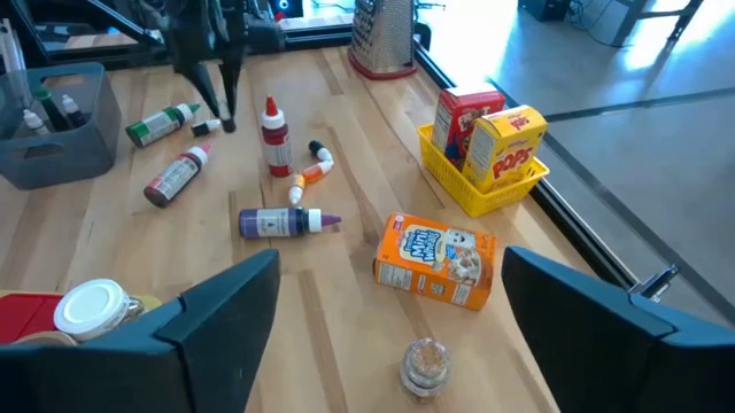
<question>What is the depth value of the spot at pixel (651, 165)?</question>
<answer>That's 6.3 feet.</answer>
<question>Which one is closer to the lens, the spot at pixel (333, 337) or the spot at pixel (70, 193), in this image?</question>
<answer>Looks like the spot at pixel (333, 337).</answer>
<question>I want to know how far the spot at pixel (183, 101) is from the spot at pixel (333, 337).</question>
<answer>Around 1.7 feet, point to point.</answer>
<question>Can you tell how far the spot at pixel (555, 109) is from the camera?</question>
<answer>7.4 feet or so.</answer>
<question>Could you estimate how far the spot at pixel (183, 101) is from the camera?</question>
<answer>Roughly 2.2 feet.</answer>
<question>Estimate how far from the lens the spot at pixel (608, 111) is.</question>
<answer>Estimated at 7.4 feet.</answer>
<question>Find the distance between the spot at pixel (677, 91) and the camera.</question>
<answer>About 8.1 feet from the camera.</answer>
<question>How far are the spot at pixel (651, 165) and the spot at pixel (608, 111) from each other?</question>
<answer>approx 1.6 feet</answer>
